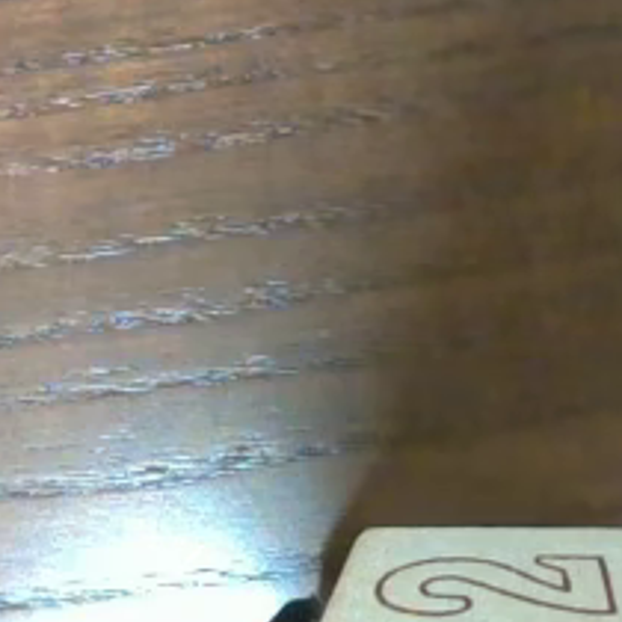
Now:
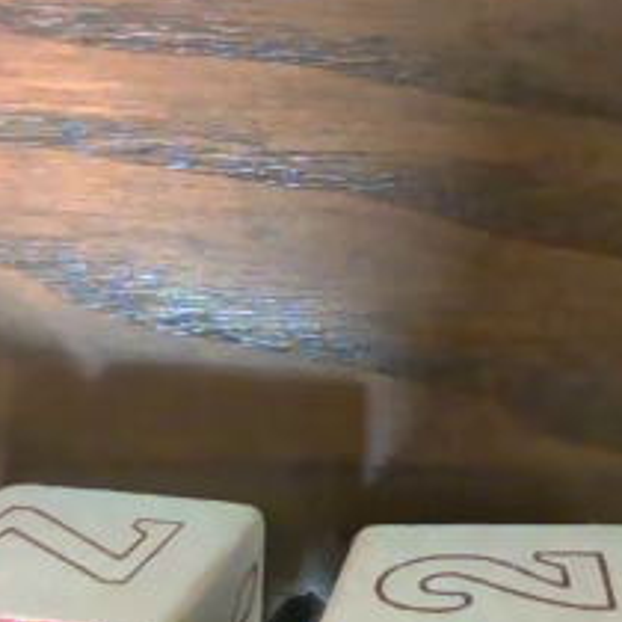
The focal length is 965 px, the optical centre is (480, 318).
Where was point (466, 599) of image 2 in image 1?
moved
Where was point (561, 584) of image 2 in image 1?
moved
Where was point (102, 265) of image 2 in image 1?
out of view
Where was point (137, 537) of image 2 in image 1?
out of view
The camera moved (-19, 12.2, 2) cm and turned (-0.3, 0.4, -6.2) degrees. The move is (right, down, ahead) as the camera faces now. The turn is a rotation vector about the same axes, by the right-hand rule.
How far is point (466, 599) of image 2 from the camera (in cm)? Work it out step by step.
In image 1: it moved, so can't triangulate
Estimated depth ≈ 7.9 cm
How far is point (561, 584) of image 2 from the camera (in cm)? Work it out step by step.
In image 1: it moved, so can't triangulate
Estimated depth ≈ 8.2 cm
